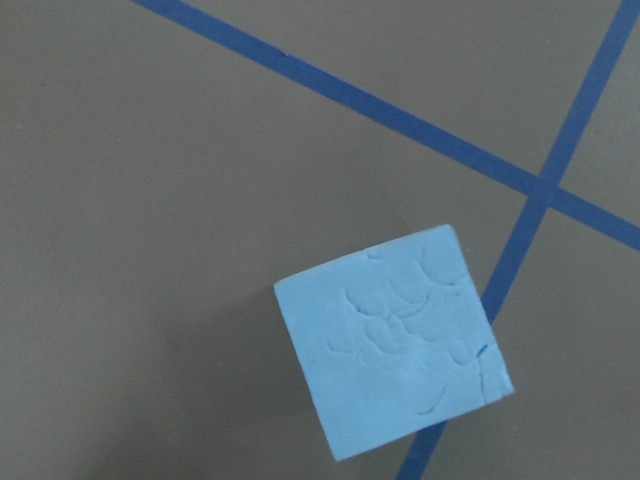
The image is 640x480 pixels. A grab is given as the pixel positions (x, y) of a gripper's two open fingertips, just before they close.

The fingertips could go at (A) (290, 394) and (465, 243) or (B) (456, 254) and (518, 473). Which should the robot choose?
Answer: A

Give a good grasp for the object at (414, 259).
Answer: [[276, 363], [482, 288]]

